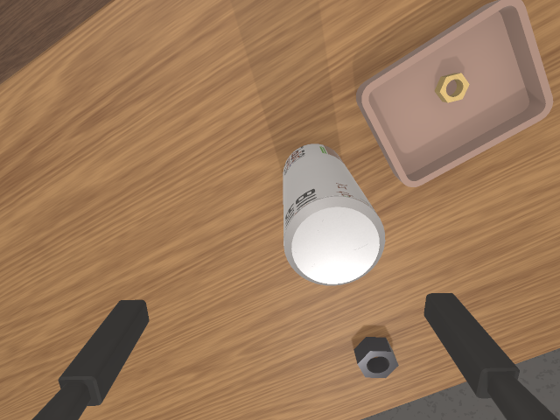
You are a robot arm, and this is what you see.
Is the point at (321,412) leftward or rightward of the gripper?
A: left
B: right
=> B: right
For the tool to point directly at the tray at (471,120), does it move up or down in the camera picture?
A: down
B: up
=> B: up
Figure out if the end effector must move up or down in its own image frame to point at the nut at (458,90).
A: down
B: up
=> B: up
